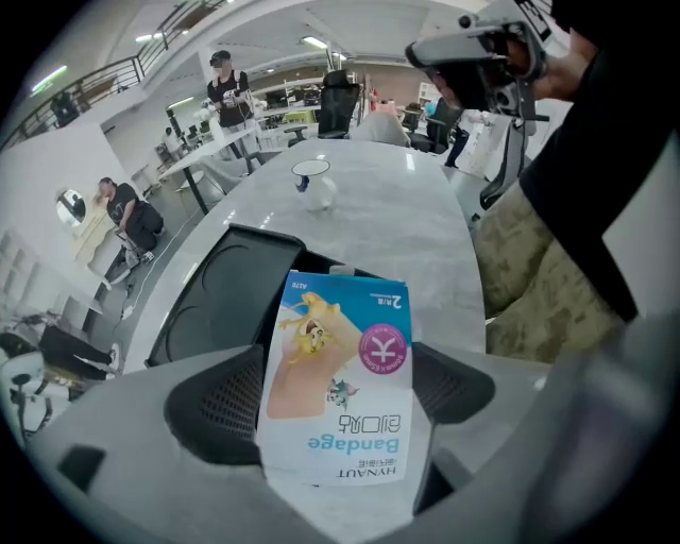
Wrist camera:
<question>dist the surface at (443, 326) to the open black box @ (230, 298)? Use cm. Leave out the unit.</question>
<answer>30.5</answer>
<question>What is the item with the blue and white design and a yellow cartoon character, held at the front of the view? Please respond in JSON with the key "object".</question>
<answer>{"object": "bandage box"}</answer>
<question>Distance from the spot @ (311, 184) to the surface at (381, 228)? Use cm. Leave out the unit.</question>
<answer>16.7</answer>
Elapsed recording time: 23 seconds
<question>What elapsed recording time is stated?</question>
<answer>23 seconds</answer>
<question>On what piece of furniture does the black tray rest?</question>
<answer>On the table</answer>
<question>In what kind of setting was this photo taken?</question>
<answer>An indoor office or workshop space</answer>
